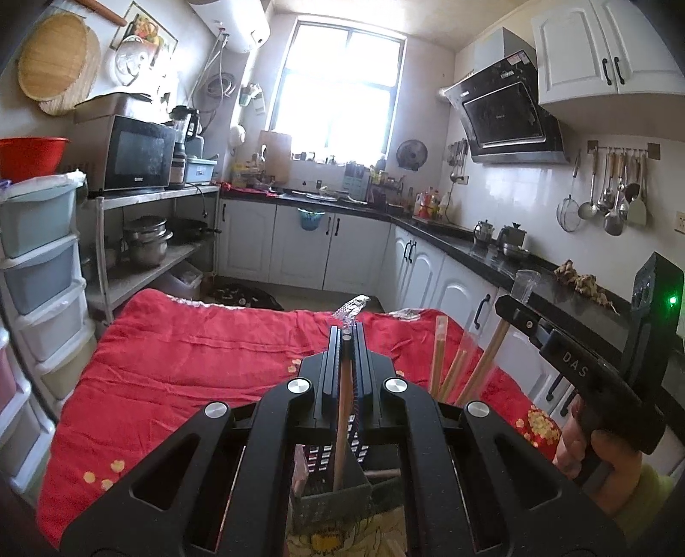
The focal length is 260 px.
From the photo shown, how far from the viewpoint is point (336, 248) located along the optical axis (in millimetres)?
1860

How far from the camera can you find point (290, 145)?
206.0 cm

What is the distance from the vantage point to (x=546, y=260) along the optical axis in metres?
1.018

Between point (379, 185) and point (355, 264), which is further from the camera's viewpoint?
point (379, 185)

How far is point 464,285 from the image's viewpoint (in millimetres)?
914

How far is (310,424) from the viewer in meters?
0.066

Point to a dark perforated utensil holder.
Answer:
(330,501)

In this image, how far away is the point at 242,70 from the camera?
60.28 inches

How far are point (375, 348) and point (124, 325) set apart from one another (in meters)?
0.498

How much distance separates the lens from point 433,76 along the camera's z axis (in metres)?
1.964

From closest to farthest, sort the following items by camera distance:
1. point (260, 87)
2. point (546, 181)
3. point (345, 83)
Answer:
1. point (546, 181)
2. point (260, 87)
3. point (345, 83)

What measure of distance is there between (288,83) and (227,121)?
773 mm

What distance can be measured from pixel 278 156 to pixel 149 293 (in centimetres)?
190.6

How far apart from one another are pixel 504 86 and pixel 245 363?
160.2 cm

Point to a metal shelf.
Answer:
(150, 197)

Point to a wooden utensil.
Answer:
(343,411)

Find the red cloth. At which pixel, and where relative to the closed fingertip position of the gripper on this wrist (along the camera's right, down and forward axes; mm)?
(193, 355), offset (-247, 102, 245)

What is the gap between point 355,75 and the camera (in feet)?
6.594

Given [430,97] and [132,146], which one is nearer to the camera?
[132,146]

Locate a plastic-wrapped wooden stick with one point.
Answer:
(488, 360)

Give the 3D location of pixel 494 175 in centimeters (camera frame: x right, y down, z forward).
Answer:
(102.7, -65.8, 147.6)

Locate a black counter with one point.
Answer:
(492, 253)

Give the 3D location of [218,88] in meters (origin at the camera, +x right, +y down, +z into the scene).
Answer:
(-0.920, -1.383, 1.460)
